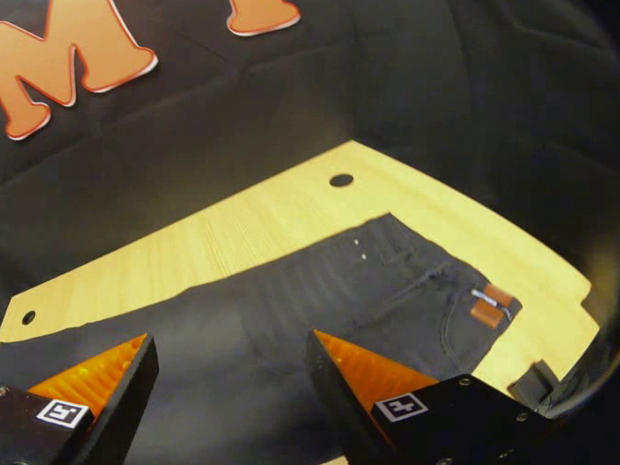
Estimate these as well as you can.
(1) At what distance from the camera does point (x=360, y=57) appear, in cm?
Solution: Approximately 54.1cm
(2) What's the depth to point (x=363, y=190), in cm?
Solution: Approximately 61.3cm
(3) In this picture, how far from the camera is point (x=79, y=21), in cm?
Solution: Approximately 24.0cm
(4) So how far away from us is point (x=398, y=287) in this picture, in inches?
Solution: Approximately 15.5in
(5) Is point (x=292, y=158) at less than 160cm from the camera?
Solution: Yes
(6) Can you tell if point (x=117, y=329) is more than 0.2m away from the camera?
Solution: Yes
